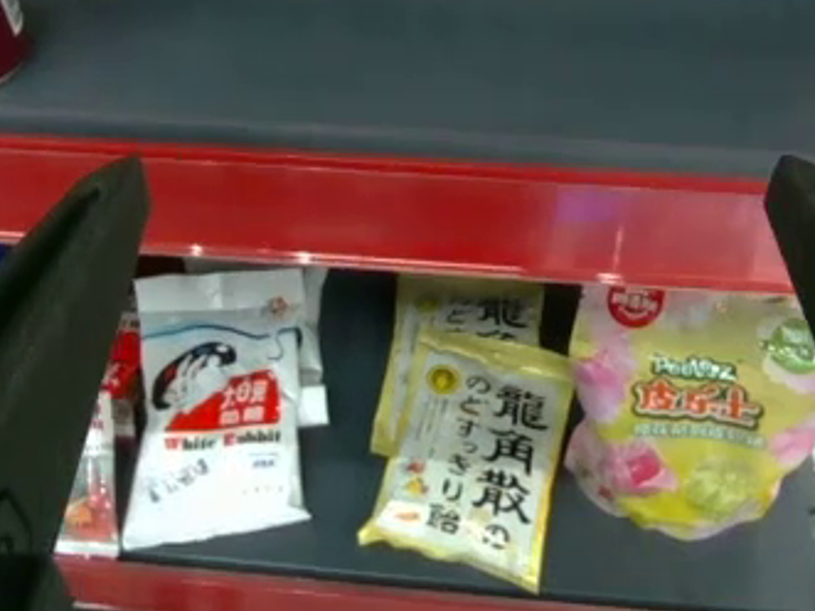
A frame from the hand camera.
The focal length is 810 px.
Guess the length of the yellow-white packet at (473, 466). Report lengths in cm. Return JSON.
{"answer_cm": 19.0}
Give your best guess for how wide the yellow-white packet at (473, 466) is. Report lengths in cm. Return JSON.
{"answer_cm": 12.6}
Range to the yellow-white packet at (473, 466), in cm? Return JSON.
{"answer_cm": 63.4}
